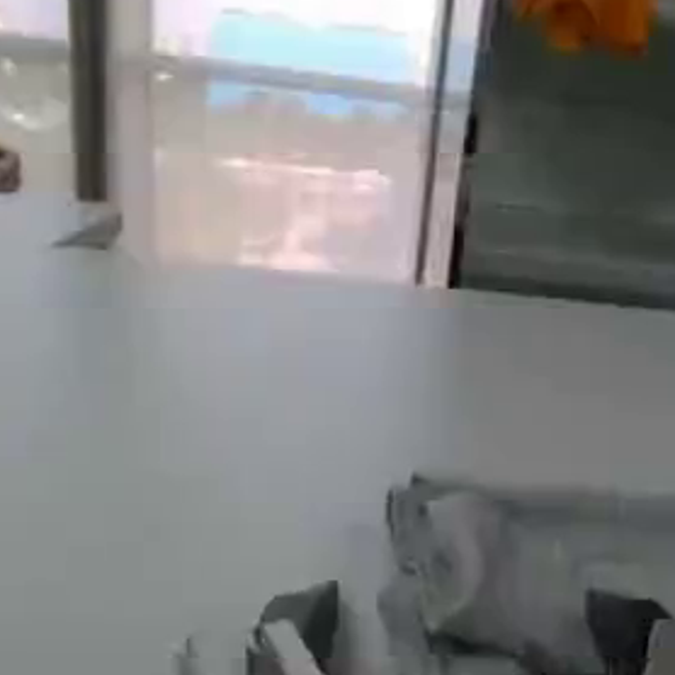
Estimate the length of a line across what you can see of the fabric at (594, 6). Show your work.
Actual span: about 17.8 cm
Edge pixels: (515, 6), (651, 6)
Span in pixels = 651 - 515 = 136 px
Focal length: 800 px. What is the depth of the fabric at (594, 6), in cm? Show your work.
Distance = focal length * actual span / span in pixels = 800 * 17.8 / 136 = 104.7 cm
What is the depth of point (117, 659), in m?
0.197
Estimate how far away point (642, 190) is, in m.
1.507
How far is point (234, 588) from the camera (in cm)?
23.1
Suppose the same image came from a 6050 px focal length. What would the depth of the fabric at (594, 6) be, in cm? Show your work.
Distance = focal length * actual span / span in pixels = 6050 * 17.8 / 136 = 791.8 cm
